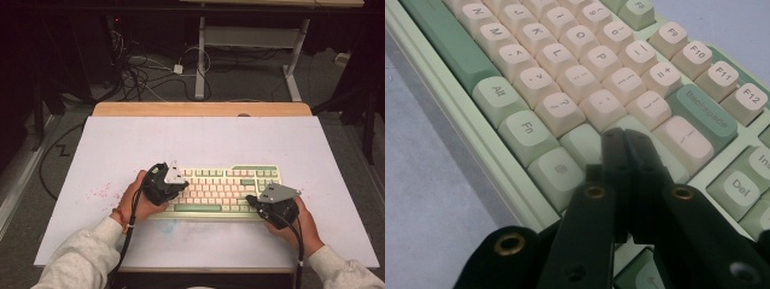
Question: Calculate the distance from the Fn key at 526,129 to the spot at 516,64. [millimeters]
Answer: Just about 37 millimeters.

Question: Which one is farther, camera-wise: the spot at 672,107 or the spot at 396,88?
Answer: the spot at 396,88

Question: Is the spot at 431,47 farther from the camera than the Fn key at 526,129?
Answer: yep

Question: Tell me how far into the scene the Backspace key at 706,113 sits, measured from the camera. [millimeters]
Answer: I'd estimate 123 millimeters.

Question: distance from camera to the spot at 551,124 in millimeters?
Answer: Depth: 117 millimeters.

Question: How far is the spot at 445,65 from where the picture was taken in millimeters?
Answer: About 135 millimeters from the camera.

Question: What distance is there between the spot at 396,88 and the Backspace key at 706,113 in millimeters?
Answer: The distance is about 163 millimeters.

